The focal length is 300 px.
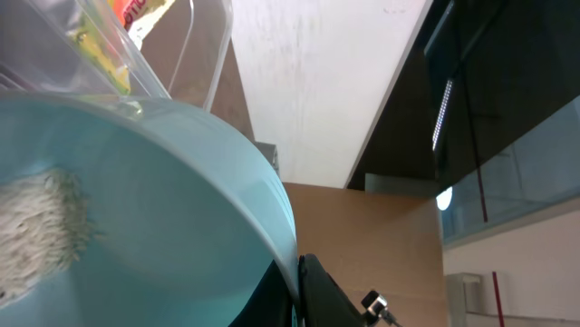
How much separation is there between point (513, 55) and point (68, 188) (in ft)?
5.965

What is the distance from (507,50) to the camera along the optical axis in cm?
144.1

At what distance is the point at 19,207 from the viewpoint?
99 mm

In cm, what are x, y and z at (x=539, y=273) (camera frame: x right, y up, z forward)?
(139.7, -62.0, 164.6)

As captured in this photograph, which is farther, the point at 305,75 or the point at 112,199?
the point at 305,75

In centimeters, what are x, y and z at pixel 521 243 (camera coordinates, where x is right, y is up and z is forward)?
(137.0, -47.8, 174.1)

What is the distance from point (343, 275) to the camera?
1157 mm

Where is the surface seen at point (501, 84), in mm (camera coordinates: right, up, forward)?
(1045, 398, 1456)

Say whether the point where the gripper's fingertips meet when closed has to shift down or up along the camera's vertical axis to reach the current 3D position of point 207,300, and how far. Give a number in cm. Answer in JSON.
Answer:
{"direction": "down", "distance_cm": 3.1}

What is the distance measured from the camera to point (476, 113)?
5.114 feet

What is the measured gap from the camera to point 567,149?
1486 millimetres

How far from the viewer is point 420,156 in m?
1.212

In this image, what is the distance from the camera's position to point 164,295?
0.449 ft

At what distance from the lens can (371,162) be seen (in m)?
1.224

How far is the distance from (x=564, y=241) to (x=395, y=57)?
1.623 metres

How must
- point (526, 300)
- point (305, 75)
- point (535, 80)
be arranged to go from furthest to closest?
point (526, 300), point (535, 80), point (305, 75)

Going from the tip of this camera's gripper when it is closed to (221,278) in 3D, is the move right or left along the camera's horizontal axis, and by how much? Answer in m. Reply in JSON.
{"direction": "left", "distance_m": 0.033}

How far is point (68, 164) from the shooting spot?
0.109 meters

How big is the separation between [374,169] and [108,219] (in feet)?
3.975

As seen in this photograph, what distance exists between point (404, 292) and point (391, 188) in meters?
0.437

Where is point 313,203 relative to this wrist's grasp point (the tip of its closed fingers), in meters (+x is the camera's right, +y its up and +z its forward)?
(0.091, -0.141, 1.195)

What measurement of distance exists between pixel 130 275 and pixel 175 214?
0.113ft

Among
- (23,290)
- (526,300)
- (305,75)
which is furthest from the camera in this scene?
(526,300)

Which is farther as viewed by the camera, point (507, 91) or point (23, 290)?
point (507, 91)

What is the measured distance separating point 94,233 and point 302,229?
1.148 metres

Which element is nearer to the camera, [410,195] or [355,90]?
[355,90]

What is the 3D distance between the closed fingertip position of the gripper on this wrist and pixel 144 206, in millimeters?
75
